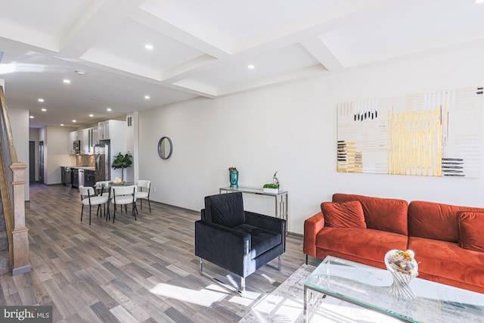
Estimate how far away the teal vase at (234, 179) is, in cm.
481.2
